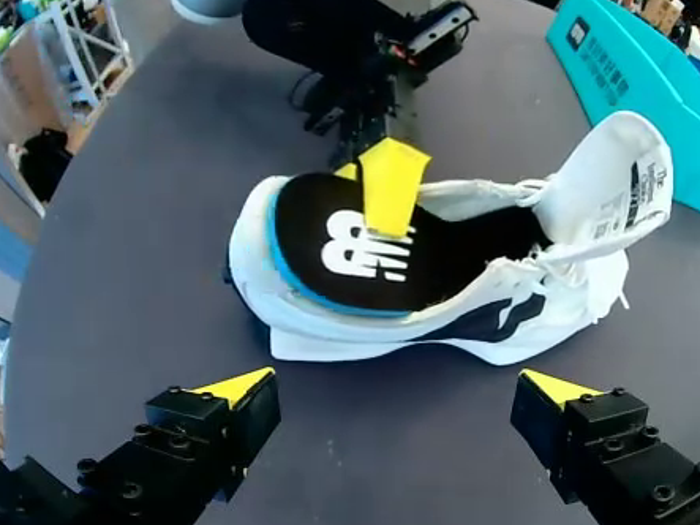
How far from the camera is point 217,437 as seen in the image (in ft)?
0.23

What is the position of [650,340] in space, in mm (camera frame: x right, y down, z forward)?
(295, 83, 225)

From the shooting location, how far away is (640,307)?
0.24 meters

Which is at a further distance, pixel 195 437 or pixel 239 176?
pixel 239 176

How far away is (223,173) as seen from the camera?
27.2 centimetres

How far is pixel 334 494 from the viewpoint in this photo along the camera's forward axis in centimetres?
18.1

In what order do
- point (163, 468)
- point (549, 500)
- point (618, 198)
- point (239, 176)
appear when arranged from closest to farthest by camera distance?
point (163, 468)
point (618, 198)
point (549, 500)
point (239, 176)

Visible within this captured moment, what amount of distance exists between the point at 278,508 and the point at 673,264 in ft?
1.57

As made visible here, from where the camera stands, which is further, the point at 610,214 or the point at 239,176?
the point at 239,176

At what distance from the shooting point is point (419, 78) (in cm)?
15.5

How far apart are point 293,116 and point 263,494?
0.32 meters

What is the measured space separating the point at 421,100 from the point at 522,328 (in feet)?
0.85

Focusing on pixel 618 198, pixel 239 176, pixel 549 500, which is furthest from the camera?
pixel 239 176

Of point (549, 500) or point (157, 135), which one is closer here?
point (549, 500)

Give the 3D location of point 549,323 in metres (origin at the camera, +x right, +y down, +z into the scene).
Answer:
(0.124, 0.040, 0.180)

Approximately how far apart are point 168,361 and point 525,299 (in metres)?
0.24

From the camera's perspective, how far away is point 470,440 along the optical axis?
19.7 centimetres

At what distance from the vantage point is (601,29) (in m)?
0.28

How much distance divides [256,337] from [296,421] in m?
0.06

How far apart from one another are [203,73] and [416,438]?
43.2 cm

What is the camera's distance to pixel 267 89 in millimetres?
318

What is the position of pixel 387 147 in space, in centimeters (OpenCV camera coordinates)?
(1.5, -4.8, 13.3)

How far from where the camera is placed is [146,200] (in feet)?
0.85
